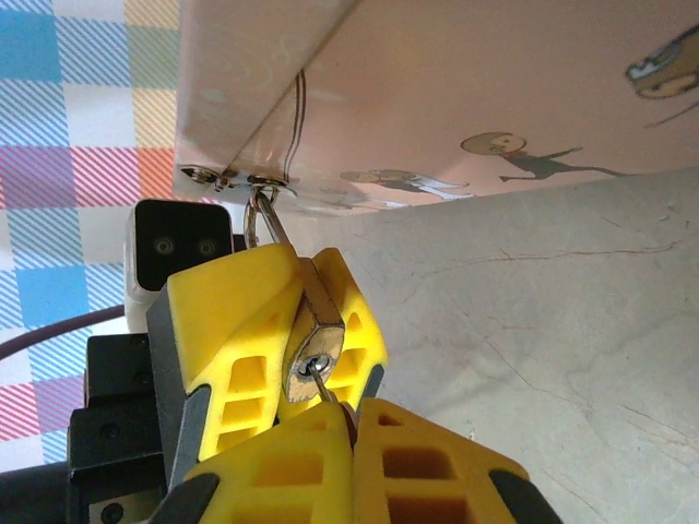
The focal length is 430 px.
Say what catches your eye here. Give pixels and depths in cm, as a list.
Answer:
- thin grey key [322, 390]: 11.0 cm
- brass padlock [317, 311]: 10.0 cm

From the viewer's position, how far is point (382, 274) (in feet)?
0.91

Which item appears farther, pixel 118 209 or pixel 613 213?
pixel 118 209

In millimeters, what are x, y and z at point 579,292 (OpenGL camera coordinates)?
(79, -10, -142)

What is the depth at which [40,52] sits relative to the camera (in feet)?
1.92

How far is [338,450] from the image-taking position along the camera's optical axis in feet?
0.23

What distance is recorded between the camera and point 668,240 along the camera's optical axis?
11.5cm

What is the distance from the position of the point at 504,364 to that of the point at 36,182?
681mm

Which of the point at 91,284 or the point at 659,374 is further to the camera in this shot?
the point at 91,284

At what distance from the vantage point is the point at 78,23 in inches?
23.46

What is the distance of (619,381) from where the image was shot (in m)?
0.13

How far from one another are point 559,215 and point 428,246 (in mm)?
83

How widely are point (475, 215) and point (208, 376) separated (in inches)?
5.31

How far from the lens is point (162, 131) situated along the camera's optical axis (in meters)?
0.66

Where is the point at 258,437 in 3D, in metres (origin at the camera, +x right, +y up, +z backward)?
(-0.015, -0.030, -0.074)

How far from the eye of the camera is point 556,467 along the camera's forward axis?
0.517 ft

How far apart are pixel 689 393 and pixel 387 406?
0.293 ft

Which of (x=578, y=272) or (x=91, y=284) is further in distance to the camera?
(x=91, y=284)
